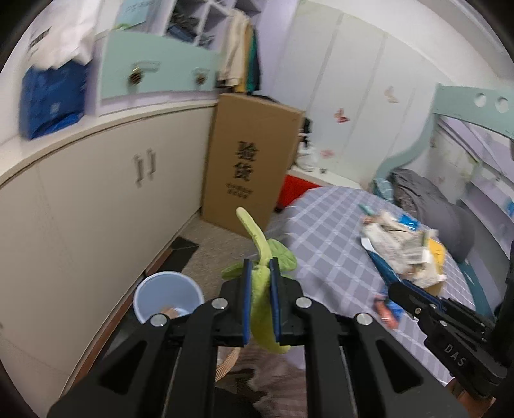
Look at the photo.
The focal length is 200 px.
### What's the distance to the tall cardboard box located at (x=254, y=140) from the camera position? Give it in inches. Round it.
The tall cardboard box located at (x=254, y=140) sits about 38 in away.

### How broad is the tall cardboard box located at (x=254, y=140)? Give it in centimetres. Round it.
The tall cardboard box located at (x=254, y=140): about 45 cm.

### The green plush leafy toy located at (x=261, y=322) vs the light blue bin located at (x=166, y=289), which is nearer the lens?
The green plush leafy toy is nearer the lens.

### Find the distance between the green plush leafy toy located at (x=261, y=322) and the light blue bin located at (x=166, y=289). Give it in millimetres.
Around 744 mm.

